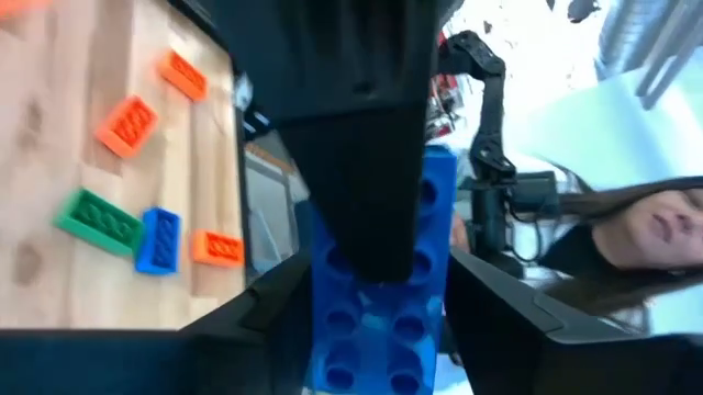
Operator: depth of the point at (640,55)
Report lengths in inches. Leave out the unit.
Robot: 91.5
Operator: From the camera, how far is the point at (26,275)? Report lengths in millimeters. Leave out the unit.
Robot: 267
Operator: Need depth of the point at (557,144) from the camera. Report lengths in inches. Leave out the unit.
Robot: 90.1
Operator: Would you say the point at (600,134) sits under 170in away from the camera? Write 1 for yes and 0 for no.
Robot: 1
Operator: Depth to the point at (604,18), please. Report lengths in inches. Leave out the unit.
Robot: 98.2
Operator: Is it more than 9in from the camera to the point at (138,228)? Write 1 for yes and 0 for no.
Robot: 1
